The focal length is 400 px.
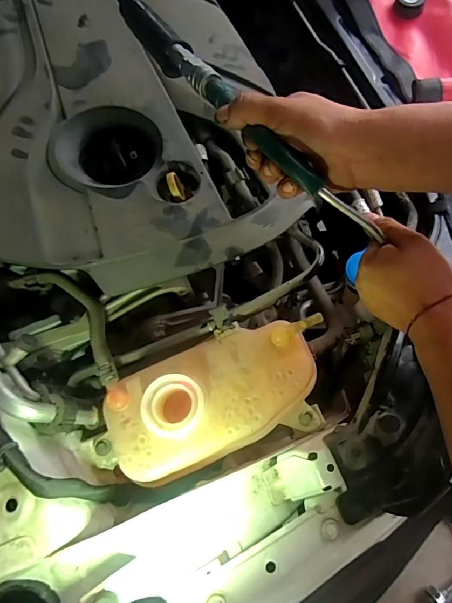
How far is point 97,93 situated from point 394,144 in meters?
0.392

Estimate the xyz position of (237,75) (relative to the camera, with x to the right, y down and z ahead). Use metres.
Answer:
(0.023, -0.306, 0.557)

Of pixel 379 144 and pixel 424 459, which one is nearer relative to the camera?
pixel 379 144

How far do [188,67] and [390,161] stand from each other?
0.220 m

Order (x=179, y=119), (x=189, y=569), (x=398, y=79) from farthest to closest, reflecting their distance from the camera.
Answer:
(x=398, y=79)
(x=179, y=119)
(x=189, y=569)

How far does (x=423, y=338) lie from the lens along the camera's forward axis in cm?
31.9

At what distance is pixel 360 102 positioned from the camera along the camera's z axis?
2.190ft

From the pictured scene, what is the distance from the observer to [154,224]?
0.471 m

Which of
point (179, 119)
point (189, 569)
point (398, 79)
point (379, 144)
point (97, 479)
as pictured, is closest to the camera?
point (379, 144)

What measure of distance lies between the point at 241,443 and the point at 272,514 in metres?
0.084

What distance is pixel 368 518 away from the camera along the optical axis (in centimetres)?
39.1

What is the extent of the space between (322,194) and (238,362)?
20.0 centimetres

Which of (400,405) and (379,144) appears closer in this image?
(379,144)

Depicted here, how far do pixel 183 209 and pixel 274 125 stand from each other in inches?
6.99

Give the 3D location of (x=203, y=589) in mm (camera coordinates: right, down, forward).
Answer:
(-16, 268, 376)

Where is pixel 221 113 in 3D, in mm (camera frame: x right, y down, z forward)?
(1, -159, 350)

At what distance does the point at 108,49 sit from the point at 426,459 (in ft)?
2.081

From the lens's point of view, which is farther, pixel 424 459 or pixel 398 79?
pixel 398 79

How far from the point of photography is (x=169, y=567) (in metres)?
0.387

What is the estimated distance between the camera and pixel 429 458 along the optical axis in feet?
1.333

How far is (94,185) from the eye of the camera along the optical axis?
0.494 meters

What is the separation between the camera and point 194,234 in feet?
1.541

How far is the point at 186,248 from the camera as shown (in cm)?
46.3
